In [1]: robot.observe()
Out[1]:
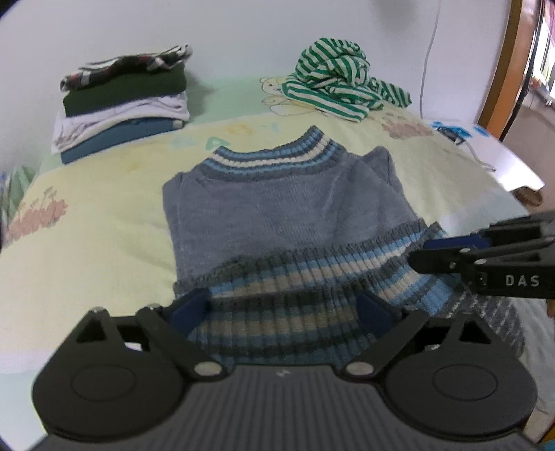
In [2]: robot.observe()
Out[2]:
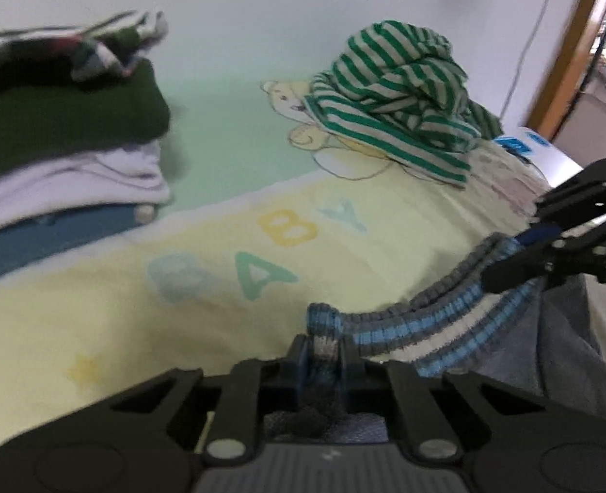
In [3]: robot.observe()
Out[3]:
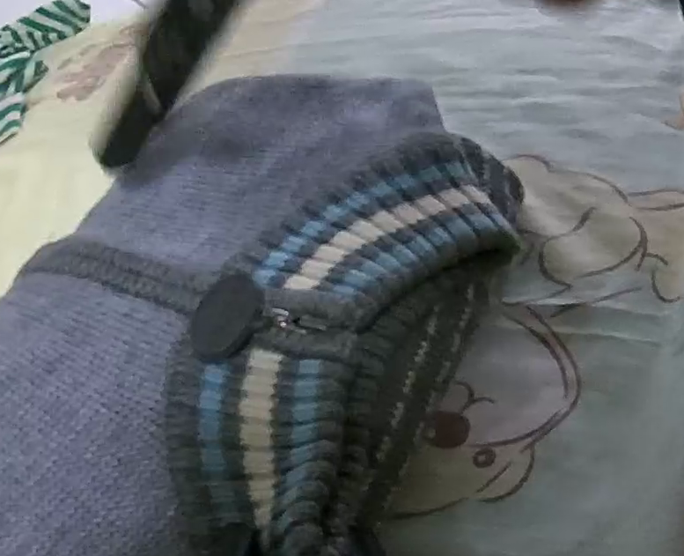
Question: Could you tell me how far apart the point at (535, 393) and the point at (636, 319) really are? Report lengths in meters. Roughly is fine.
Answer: ~0.05 meters

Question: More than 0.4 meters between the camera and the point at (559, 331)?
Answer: No.

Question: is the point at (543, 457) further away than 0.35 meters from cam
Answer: No.

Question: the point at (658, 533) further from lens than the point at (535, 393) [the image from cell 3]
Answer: No.

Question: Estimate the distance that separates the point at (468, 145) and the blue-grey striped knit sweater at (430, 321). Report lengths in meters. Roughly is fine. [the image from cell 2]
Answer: Somewhere around 0.29 meters.

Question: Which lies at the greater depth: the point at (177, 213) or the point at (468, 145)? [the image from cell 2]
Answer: I'd go with the point at (468, 145).

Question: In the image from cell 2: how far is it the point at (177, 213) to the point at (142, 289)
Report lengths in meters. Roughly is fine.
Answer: About 0.07 meters, straight-line.

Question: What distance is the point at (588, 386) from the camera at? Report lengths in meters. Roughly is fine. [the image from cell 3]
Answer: The depth is 0.20 meters.

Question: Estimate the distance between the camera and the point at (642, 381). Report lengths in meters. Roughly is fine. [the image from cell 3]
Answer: Approximately 0.20 meters.

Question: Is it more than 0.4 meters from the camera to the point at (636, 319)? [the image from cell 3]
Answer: No.

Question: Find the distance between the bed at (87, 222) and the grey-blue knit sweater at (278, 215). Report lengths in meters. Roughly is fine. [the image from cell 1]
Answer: Roughly 0.21 meters in a straight line.

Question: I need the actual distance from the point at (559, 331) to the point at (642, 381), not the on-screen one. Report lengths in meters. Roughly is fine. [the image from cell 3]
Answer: approx 0.03 meters

